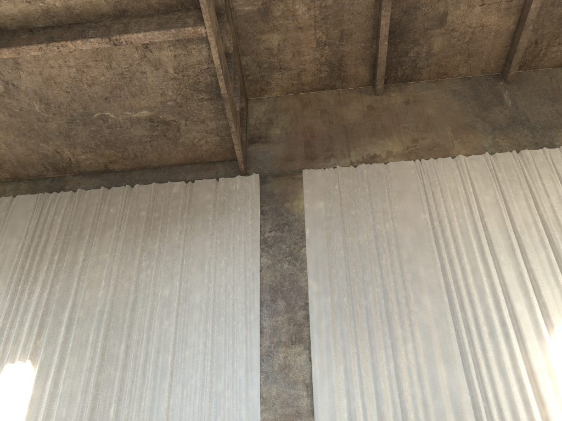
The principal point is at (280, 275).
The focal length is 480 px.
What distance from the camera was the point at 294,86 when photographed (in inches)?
485

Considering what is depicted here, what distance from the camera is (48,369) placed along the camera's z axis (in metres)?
8.86

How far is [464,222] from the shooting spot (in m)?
9.65

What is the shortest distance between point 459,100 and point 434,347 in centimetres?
676

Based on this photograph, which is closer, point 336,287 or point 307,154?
point 336,287

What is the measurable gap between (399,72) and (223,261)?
6758 millimetres

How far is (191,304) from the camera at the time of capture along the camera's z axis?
9271 mm

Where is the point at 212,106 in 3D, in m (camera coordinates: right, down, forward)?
(-1.44, -3.57, 10.14)

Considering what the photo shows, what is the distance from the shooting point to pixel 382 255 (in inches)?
369

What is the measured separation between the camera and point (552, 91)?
1162 centimetres

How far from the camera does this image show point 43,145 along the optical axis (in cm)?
1093

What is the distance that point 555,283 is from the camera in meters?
8.75

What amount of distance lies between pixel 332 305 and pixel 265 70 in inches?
256

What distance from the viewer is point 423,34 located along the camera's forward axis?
11.2 m

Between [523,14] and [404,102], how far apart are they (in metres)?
3.05

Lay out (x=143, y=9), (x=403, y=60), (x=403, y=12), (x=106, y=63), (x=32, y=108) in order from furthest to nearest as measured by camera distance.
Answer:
(x=403, y=60) → (x=403, y=12) → (x=32, y=108) → (x=106, y=63) → (x=143, y=9)

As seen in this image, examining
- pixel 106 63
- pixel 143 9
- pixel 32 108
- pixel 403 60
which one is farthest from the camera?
pixel 403 60

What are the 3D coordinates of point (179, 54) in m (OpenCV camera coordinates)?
(-1.92, -4.19, 9.13)

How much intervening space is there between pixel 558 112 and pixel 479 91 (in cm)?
185

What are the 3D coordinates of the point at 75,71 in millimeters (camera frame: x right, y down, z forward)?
(-3995, -3972, 9375)

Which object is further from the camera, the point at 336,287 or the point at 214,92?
the point at 214,92

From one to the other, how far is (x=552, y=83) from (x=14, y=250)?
13.2 meters
